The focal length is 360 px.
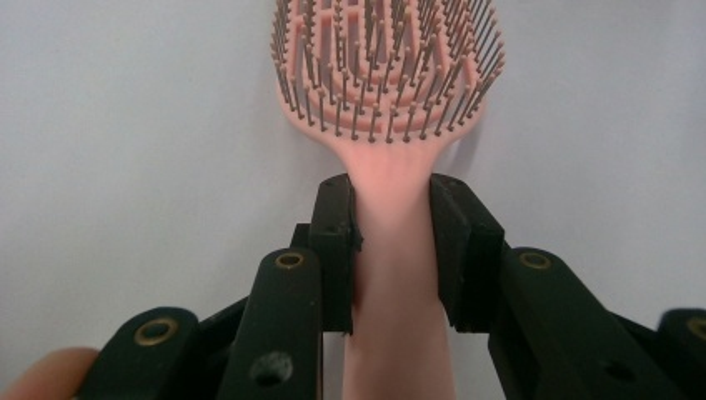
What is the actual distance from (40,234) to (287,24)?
115 mm

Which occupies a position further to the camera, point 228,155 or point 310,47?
point 228,155

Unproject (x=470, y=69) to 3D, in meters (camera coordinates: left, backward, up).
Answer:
(-0.032, -0.099, 0.036)

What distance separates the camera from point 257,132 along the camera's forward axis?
0.456 ft

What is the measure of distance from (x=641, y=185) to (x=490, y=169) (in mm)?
56

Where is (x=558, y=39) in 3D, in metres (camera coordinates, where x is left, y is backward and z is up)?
(-0.087, -0.151, 0.068)

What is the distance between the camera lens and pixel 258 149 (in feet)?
0.45

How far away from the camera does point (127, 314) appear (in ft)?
0.40

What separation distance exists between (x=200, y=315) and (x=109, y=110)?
0.09m

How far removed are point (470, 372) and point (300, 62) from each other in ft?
0.35

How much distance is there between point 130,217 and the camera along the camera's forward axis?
0.13 metres

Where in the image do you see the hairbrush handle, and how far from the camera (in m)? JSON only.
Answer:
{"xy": [392, 250], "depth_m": 0.084}

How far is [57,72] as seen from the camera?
0.15 metres

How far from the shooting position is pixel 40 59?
15.1cm

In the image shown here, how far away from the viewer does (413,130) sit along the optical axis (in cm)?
9.2

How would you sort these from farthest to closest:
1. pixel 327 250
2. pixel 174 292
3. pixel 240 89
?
pixel 240 89
pixel 174 292
pixel 327 250

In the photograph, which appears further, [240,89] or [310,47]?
[240,89]

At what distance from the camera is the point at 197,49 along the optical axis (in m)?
0.15
